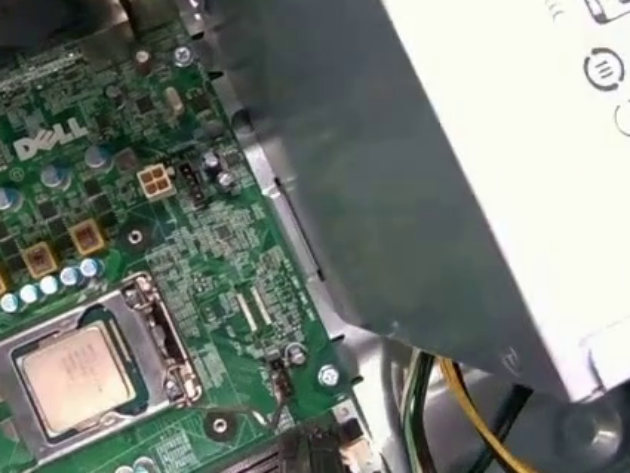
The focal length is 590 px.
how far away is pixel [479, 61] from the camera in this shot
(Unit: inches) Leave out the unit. 3.4
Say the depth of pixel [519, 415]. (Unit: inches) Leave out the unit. 9.5
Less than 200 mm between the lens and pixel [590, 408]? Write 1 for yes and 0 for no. 0
